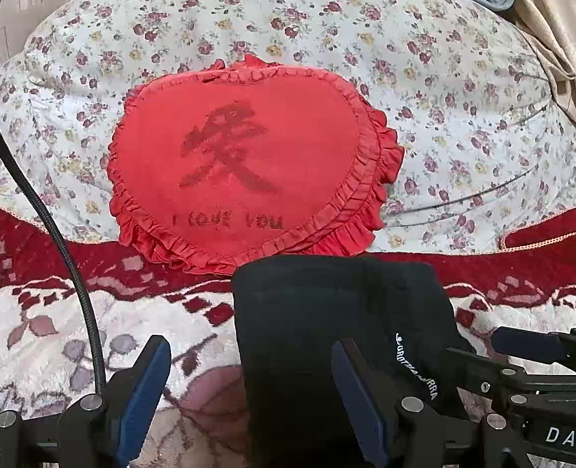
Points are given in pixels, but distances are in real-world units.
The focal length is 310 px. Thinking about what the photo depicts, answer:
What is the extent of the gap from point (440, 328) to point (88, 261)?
1.423 ft

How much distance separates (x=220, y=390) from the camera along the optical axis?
21.6 centimetres

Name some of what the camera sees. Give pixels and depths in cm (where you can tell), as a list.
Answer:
- black cable (55,234)
- red heart-shaped pillow (249,167): 36.2 cm
- flowered quilt (455,92): 51.2 cm

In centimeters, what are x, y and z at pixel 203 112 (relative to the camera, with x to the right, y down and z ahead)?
(-10.4, -16.0, 36.9)

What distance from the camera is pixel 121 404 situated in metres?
0.07

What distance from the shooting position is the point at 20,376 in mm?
190

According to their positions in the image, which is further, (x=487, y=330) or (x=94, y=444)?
(x=487, y=330)

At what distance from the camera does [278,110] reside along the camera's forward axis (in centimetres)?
37.8

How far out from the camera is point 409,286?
0.863 feet

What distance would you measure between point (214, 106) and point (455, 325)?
0.37 m

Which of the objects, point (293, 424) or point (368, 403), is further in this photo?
point (293, 424)

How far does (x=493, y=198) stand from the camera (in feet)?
1.67

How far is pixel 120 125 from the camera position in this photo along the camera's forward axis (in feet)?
1.28

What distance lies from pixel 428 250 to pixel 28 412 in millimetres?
588

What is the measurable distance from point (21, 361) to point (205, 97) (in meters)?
0.39

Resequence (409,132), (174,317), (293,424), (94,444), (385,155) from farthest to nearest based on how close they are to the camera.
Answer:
(409,132), (385,155), (174,317), (293,424), (94,444)

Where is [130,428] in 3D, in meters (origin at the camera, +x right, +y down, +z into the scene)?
(-0.041, 0.052, 0.063)

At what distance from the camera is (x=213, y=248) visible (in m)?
0.36
